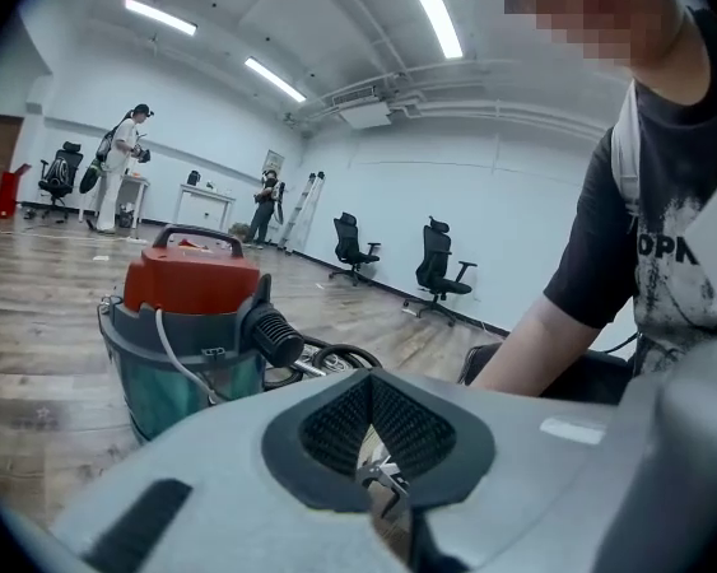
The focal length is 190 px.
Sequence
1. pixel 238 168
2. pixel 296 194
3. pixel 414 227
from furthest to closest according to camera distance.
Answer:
pixel 296 194 → pixel 238 168 → pixel 414 227

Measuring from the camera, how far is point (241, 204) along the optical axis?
13.311 ft

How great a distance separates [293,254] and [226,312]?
14.491 ft

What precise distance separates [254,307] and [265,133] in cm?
551.5

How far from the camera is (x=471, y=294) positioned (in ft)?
7.733

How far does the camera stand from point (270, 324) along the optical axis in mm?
235

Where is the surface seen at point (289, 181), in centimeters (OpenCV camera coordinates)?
(-192.0, -289.5, 472.5)

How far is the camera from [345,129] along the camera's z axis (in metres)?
3.718

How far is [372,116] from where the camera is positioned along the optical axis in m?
2.786

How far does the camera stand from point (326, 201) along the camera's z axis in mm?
3971

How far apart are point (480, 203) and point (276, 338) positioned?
2.974 m

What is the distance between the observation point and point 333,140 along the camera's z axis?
3.950m

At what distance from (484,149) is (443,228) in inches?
57.54

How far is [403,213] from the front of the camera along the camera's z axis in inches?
116.21

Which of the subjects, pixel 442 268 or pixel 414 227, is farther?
pixel 414 227

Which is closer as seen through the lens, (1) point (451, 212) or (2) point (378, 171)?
(1) point (451, 212)

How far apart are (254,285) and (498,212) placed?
2.926m

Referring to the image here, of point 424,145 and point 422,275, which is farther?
point 424,145

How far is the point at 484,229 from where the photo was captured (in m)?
2.239

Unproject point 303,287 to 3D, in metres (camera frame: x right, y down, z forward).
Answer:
(-0.583, 0.009, 2.005)

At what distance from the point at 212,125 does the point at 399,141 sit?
398.8cm

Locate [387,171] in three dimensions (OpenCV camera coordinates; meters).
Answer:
(0.525, -2.086, 3.108)

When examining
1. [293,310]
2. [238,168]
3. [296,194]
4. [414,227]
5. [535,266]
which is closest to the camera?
[293,310]
